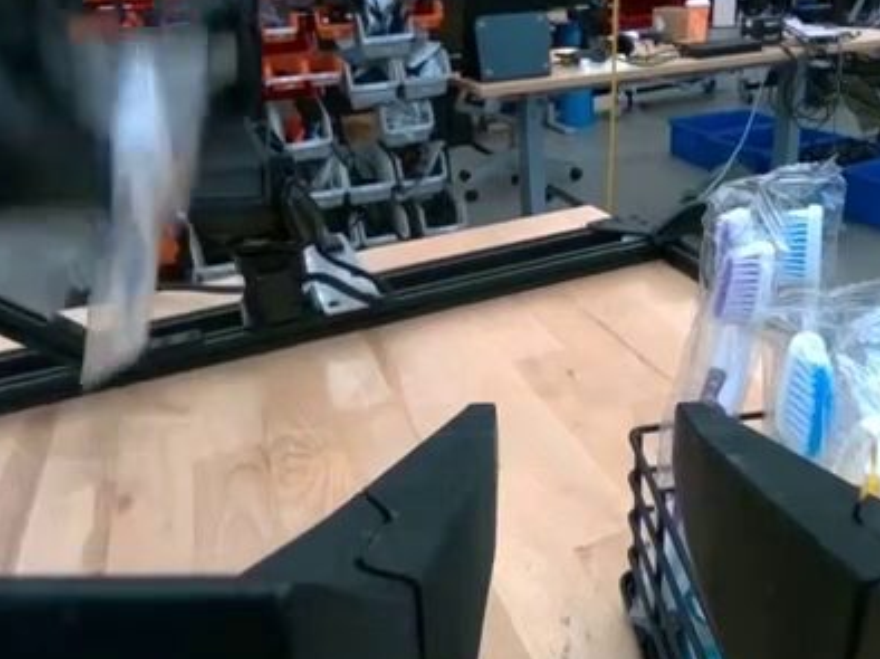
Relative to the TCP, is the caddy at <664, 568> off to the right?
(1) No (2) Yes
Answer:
2
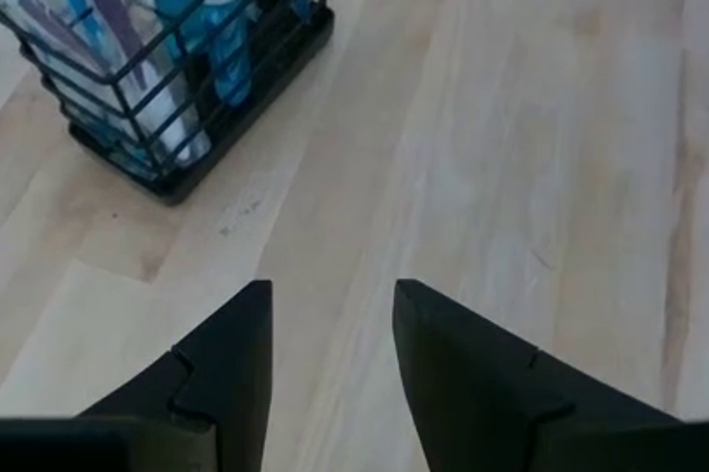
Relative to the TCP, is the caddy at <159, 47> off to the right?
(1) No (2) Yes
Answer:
1
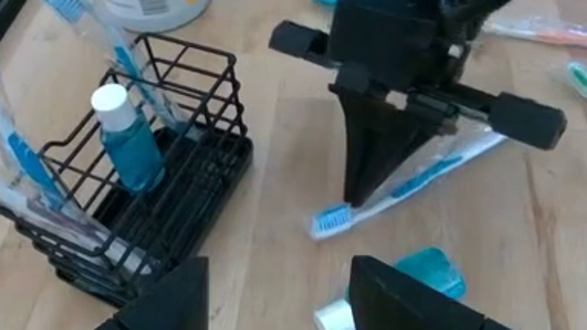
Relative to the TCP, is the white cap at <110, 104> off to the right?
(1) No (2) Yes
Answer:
1
